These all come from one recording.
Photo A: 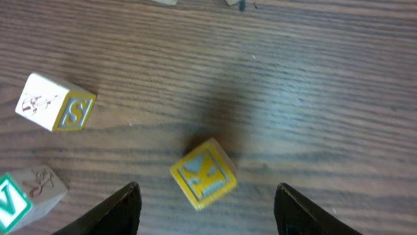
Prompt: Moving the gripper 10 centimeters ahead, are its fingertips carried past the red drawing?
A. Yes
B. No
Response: A

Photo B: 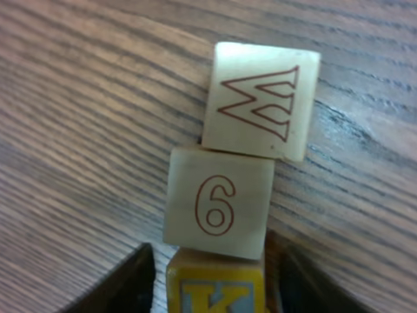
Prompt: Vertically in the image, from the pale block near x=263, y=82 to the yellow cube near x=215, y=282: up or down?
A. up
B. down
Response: B

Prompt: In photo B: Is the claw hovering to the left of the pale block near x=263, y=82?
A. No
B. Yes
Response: B

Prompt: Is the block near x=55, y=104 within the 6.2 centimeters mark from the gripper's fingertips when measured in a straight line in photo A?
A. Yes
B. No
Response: B

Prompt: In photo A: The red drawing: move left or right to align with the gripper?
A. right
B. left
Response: A

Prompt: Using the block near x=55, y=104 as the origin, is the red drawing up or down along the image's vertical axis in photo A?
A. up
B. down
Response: B

